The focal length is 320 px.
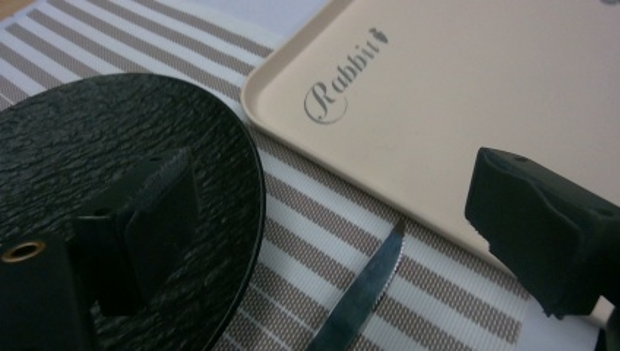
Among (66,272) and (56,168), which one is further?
(56,168)

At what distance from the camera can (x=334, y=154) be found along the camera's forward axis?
0.196 meters

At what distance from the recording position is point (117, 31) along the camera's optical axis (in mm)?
275

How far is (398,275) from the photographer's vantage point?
16.2 cm

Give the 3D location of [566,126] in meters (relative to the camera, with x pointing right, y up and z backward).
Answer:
(0.159, 0.031, -0.195)

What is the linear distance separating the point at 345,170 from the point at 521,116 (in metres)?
0.121

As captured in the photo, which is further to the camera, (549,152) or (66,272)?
(549,152)

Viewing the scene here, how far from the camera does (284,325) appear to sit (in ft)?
0.505

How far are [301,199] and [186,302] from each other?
8.0cm

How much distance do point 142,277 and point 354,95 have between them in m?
0.182

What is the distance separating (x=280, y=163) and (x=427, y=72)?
0.125m

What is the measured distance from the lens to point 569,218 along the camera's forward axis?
0.066 meters

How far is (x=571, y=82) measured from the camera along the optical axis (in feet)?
0.699

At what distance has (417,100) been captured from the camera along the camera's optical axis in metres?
0.213

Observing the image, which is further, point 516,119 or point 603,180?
point 516,119

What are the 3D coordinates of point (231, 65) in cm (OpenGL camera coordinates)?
(-6.1, 8.5, -24.4)

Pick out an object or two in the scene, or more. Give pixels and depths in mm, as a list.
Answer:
- table knife [363, 291]: 158 mm
- striped mat [439, 293]: 155 mm
- pink tray [468, 95]: 213 mm

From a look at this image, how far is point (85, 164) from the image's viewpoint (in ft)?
0.633
